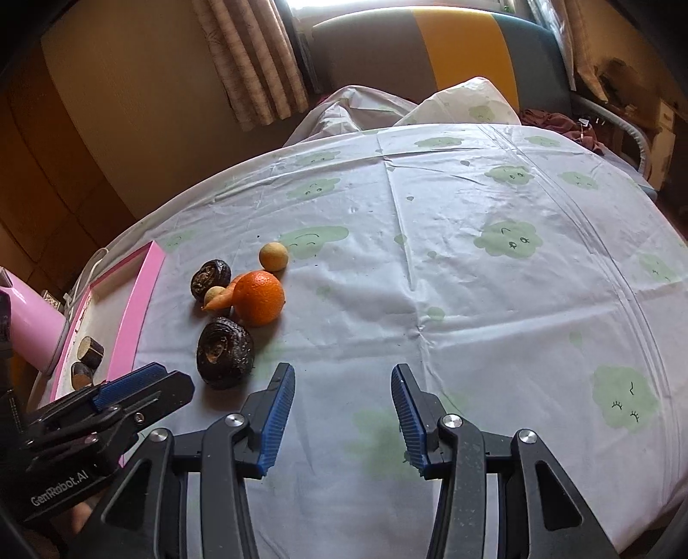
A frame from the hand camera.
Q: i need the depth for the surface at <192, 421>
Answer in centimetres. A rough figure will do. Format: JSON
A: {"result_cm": 15}
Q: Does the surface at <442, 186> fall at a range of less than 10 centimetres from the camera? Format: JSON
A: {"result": false}
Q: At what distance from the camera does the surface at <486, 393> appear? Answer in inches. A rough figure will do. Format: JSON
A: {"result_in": 5}
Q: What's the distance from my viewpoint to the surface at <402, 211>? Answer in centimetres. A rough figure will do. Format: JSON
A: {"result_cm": 23}
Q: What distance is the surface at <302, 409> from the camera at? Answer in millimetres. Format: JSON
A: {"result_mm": 145}
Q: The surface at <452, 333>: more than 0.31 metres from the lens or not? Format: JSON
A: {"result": false}
